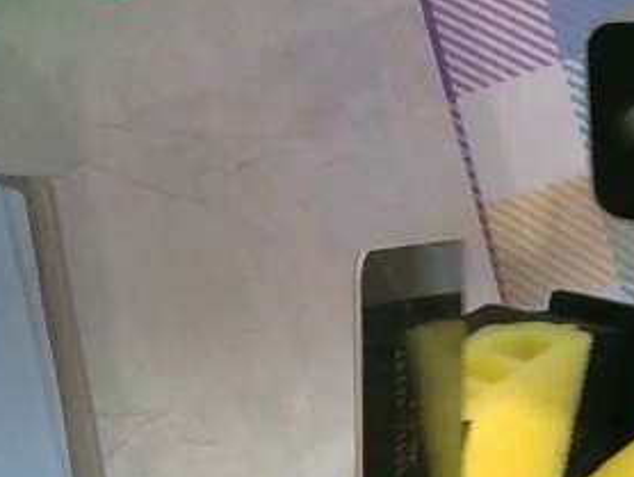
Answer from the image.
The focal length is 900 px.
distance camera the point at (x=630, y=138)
0.178 metres
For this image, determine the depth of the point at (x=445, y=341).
0.101 metres
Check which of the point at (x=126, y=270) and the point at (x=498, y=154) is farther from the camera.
The point at (x=498, y=154)
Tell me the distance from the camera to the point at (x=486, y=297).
0.629 metres
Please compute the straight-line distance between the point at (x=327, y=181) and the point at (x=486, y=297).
0.223 metres
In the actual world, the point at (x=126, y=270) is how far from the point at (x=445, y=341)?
0.214 metres
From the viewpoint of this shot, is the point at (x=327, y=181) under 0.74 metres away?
Yes
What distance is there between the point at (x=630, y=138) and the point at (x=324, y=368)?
0.242 metres
